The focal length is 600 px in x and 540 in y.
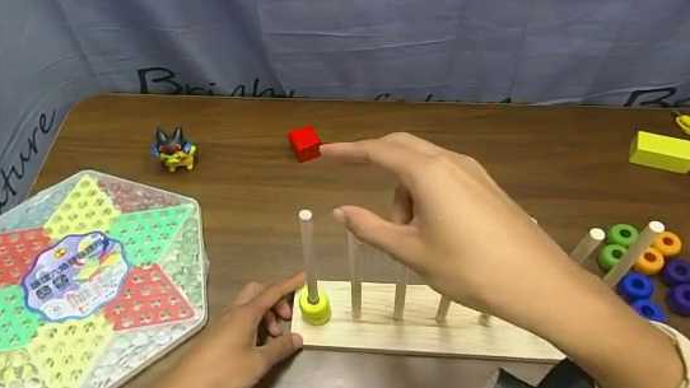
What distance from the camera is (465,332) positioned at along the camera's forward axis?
1.893ft

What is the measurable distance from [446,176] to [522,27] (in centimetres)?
39.9

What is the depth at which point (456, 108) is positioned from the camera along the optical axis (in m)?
0.767

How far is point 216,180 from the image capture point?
700mm

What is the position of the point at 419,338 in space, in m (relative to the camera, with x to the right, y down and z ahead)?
(0.068, 0.146, 0.577)

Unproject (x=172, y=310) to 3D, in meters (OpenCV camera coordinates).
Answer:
(-0.169, 0.125, 0.593)

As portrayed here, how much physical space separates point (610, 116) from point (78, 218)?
638 mm

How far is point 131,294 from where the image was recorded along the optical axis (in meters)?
0.604

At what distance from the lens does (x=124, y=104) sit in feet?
2.559

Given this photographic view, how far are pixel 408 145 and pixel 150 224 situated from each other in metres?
0.390

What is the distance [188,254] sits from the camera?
62.9 cm

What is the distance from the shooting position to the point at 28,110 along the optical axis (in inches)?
28.01

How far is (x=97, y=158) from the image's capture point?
2.341 feet

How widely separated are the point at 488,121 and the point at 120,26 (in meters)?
0.465

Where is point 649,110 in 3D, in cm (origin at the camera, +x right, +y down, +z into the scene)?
(37.1, -11.4, 74.7)

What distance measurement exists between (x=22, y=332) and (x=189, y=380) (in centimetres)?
21.2

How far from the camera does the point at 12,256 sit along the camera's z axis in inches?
24.61
